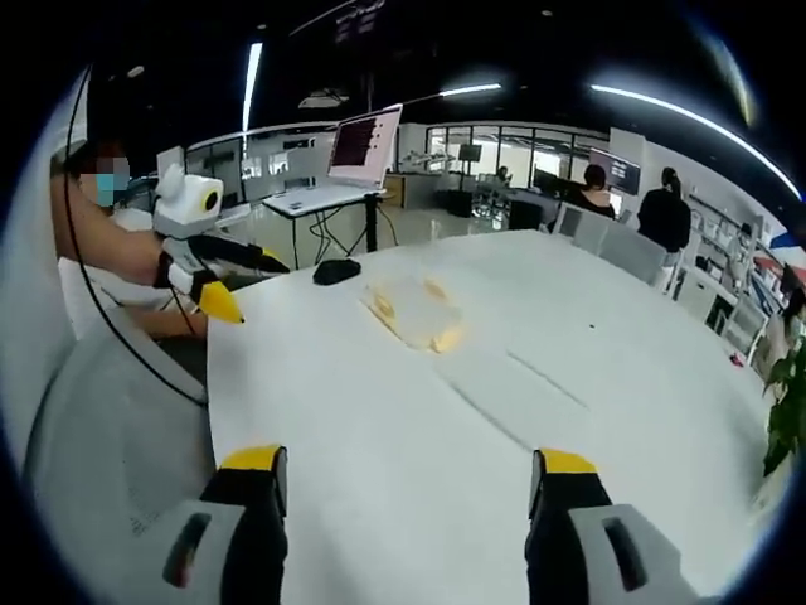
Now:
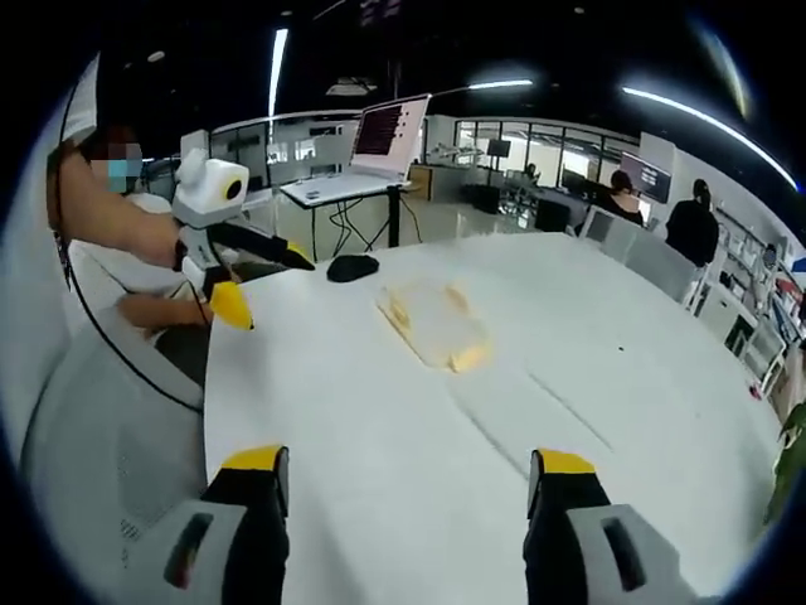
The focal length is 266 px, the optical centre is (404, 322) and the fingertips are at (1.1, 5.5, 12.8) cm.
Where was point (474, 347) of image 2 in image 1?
[454, 331]
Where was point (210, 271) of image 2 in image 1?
[198, 274]
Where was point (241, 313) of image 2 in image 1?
[231, 310]
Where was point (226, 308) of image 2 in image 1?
[216, 307]
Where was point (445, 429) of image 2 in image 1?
[433, 401]
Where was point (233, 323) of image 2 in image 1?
[225, 319]
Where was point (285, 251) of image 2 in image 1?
[261, 256]
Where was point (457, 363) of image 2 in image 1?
[439, 345]
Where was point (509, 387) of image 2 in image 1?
[489, 363]
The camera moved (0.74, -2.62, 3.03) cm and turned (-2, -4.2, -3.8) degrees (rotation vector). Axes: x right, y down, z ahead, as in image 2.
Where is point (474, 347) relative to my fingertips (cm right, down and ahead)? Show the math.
Same point in image 1: (454, 331)
Lens distortion: small
With the camera's turn undone = (454, 331) rotated by (2, 4.2, 3.8) degrees = (474, 326)
Parallax in y = 326 - 347 = -21 px
Pixels from centre = 326 - 322 = 4 px
Depth = (focal length * move down - pixels from centre * move ahead) / parallax = (266 * (-2.62) - 4 * 3.03) / (-21) = (-696.92 - 12.12) / (-21) = -709.04 / (-21) = 33.8 cm
Right of the camera: about 9.0 cm
Down from the camera: about 3.3 cm
From the fingertips = (right, down, depth) - fingertips = (9.0, 3.3, 33.8) - (1.1, 5.5, 12.8) = (7.9, -2.2, 21.0) cm
Would the fingertips close on that exact spot? no
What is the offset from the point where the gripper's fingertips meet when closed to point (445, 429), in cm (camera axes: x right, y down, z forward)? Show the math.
Same point in image 1: (433, 401)
Lens distortion: too large to triangulate
Depth: about 24.3 cm
Right of the camera: about 3.9 cm
Down from the camera: about 10.4 cm
From the fingertips = (right, down, depth) - fingertips = (3.9, 10.4, 24.3) - (1.1, 5.5, 12.8) = (2.8, 4.9, 11.5) cm
Would the fingertips close on that exact spot? no
